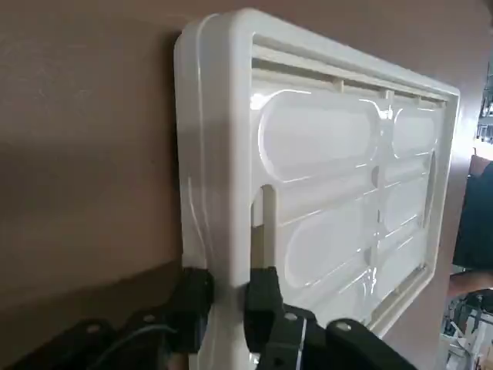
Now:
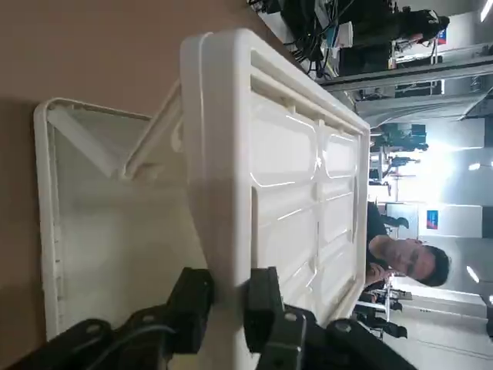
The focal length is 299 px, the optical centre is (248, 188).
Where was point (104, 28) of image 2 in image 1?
out of view
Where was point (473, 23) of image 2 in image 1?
out of view
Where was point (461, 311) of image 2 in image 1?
out of view
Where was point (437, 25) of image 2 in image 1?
out of view
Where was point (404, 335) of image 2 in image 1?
out of view
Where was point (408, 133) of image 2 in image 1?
out of view
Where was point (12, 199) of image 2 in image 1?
[142, 183]
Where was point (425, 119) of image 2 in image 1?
out of view
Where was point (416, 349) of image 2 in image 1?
out of view
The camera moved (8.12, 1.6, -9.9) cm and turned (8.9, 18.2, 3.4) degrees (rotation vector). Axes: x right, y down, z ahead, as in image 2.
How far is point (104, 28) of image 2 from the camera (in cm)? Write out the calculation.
In image 1: out of view, so can't triangulate
Estimated depth ≈ 29.6 cm
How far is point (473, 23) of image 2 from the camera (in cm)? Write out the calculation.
In image 1: out of view, so can't triangulate
Estimated depth ≈ 545.9 cm
